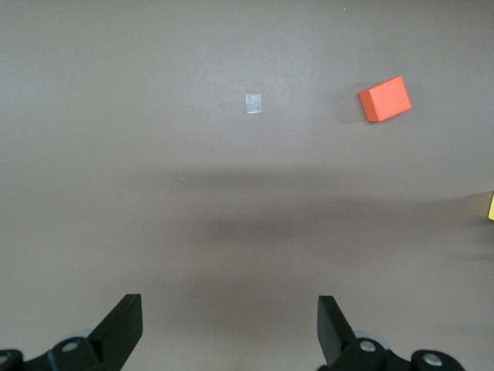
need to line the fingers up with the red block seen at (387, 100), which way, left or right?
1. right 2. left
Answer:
1.
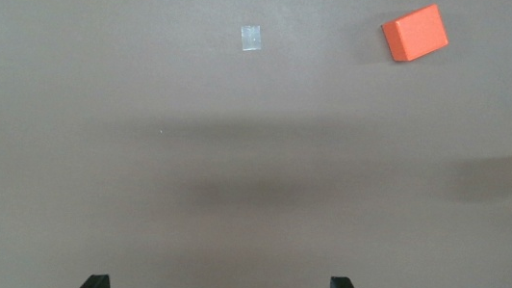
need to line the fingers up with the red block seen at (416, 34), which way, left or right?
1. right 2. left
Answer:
1.
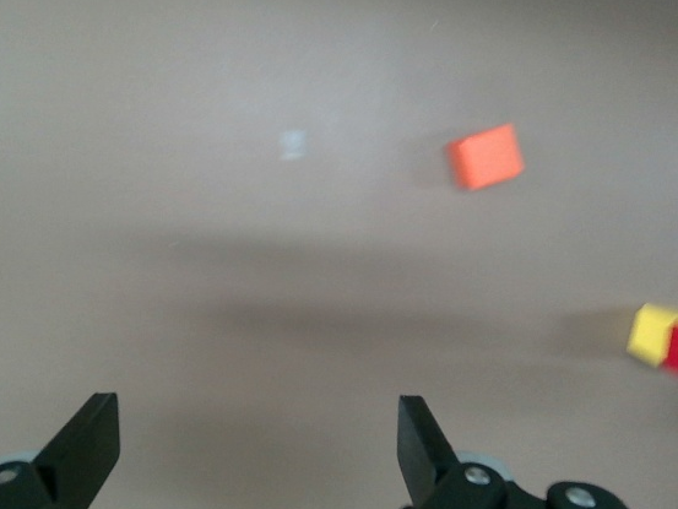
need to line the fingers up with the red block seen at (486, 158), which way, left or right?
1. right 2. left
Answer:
1.
